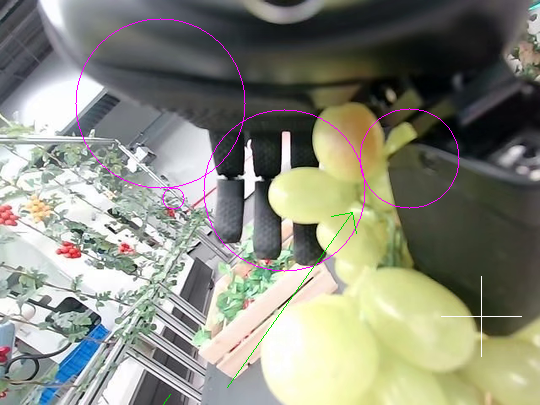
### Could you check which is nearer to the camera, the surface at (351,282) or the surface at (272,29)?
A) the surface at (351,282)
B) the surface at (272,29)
B)

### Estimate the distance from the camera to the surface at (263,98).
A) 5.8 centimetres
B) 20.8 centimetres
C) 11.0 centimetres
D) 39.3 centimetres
A)

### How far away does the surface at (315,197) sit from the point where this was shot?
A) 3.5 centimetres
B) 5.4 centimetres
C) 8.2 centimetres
C)

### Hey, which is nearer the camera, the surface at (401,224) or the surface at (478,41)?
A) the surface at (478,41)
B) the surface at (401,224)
A)

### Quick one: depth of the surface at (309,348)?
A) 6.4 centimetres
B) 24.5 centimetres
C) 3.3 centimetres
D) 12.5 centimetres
A)

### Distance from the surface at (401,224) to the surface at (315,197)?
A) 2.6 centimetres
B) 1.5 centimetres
A)

